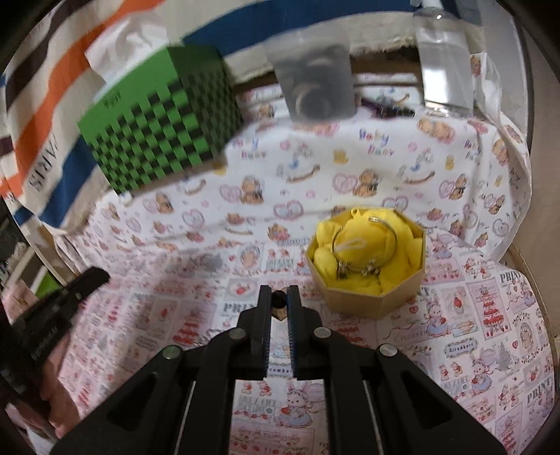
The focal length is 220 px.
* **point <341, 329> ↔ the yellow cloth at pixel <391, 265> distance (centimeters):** 7.9
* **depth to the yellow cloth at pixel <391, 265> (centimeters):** 18.9
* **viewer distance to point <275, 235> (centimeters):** 28.9
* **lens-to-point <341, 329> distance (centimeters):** 18.0
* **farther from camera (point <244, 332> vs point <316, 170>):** point <316, 170>
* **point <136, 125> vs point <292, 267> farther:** point <292, 267>
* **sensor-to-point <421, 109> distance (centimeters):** 17.8
